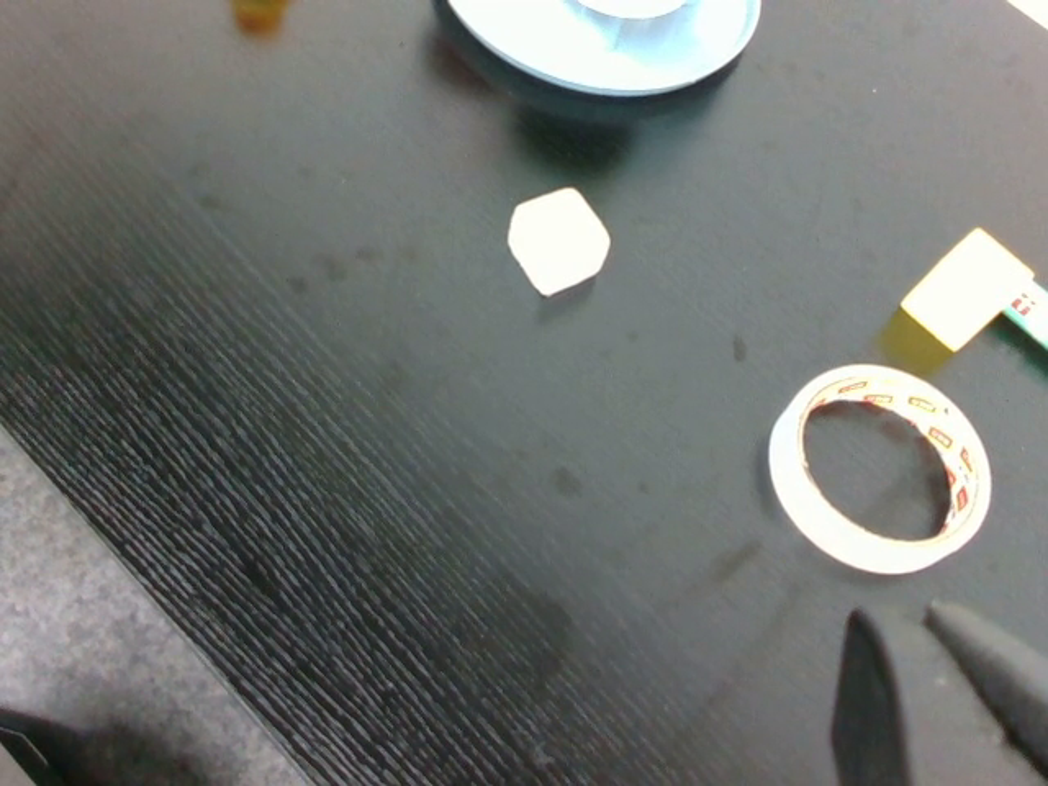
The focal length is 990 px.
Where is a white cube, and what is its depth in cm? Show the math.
Location: (557, 241)
Endpoints: (537, 198), (580, 283)
Apparent span = √((580 − 537)² + (283 − 198)²) = 95 px
Real span ≈ 4.4 cm
Depth = focal length × real span / apparent span = 990 × 4.4 / 95 = 45.9 cm
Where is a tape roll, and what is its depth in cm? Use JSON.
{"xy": [880, 469], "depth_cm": 44.9}
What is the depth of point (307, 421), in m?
0.411
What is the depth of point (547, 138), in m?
0.506
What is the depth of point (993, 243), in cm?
47.7
